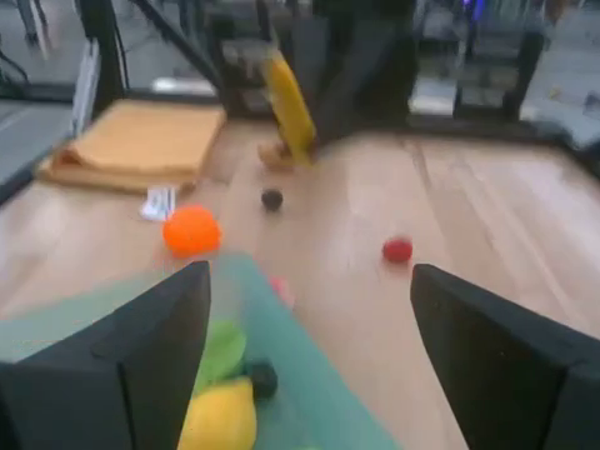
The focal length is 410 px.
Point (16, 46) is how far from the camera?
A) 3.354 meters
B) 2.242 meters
A
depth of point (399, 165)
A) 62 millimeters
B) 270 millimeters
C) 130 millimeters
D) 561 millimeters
D
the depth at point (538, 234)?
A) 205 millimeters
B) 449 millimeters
B
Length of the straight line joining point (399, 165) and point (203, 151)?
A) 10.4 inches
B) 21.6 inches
A
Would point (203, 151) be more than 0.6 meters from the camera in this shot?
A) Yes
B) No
B
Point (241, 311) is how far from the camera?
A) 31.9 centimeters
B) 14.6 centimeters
A
